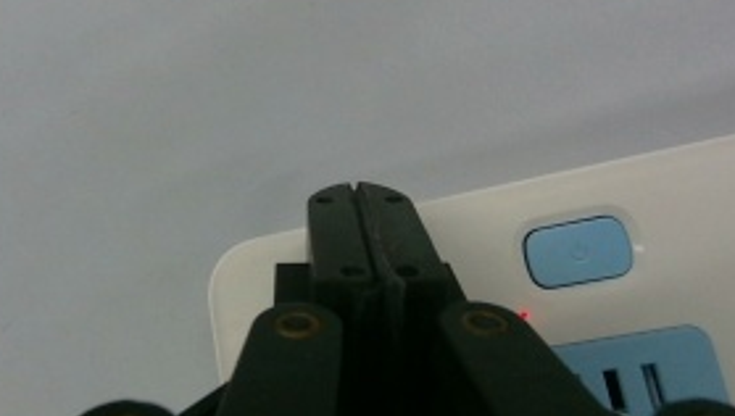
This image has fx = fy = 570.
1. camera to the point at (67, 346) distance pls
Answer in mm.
Approx. 155 mm
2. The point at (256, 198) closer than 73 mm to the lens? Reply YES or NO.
NO
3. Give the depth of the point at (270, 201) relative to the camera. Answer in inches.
Approx. 6.0 in
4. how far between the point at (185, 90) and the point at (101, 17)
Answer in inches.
Approx. 1.6 in
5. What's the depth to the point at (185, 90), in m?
Approx. 0.161 m
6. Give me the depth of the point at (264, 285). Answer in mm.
Approx. 115 mm
